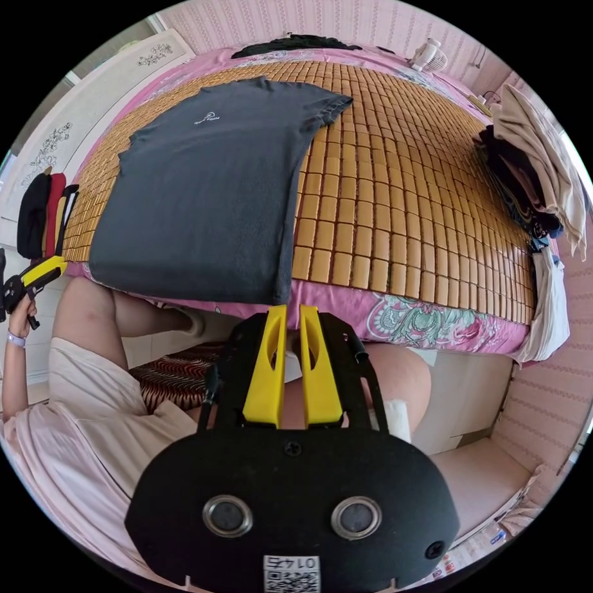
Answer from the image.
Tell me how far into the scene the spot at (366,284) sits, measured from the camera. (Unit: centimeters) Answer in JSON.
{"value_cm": 21.9}

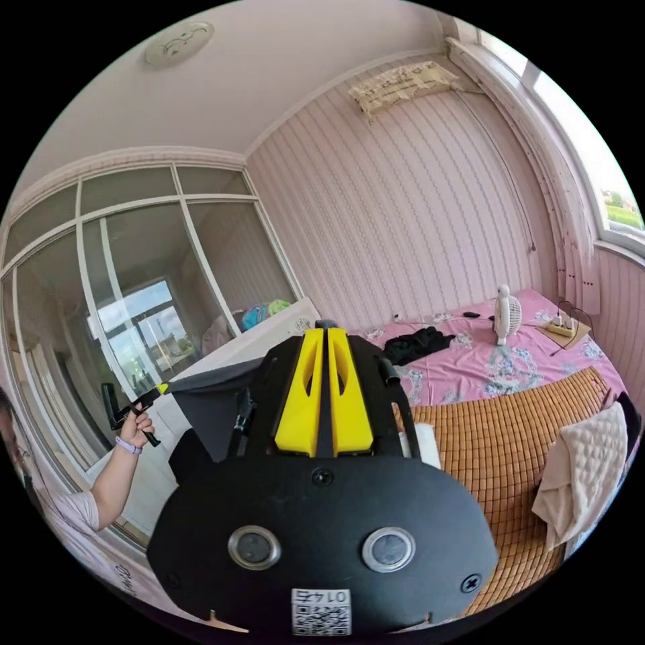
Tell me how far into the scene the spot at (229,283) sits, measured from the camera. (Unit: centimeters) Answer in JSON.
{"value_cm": 175.7}

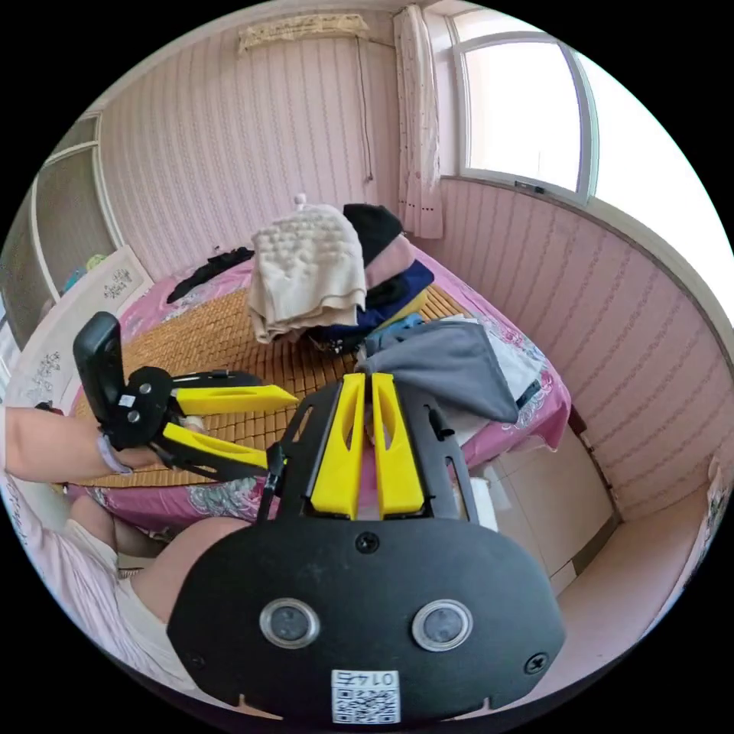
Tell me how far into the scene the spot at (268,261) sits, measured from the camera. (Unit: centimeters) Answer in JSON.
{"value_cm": 37.6}

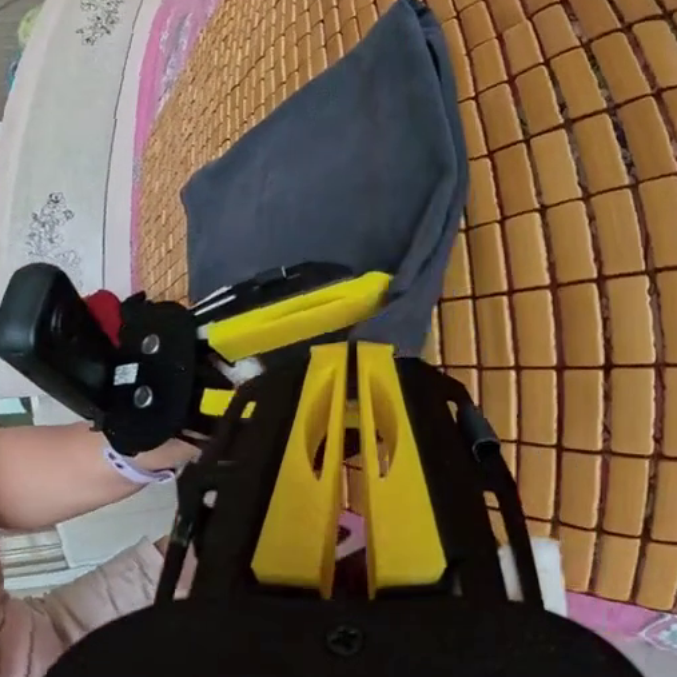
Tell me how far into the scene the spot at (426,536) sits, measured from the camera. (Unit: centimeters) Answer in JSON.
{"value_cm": 6.2}

